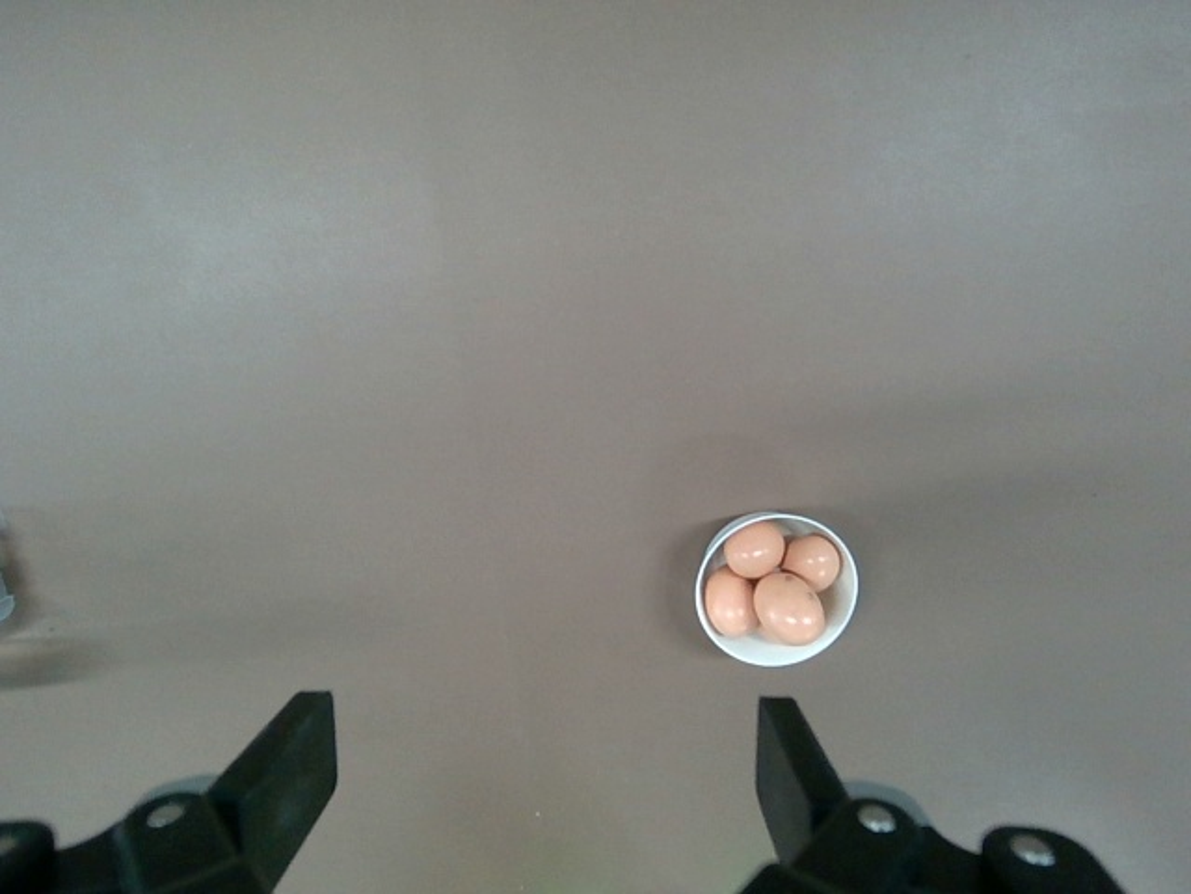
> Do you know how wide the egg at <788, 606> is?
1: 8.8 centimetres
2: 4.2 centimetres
2: 4.2 centimetres
